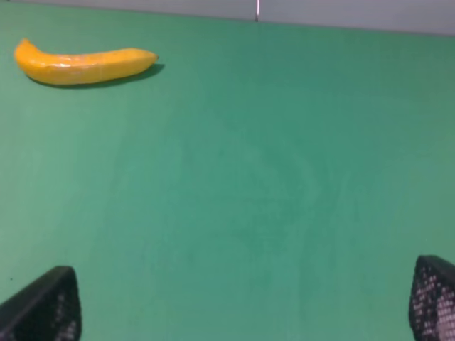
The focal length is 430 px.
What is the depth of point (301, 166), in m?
0.465
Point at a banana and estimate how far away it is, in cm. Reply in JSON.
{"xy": [84, 64], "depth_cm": 54.2}
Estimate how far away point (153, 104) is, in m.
0.539
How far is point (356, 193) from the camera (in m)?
0.440
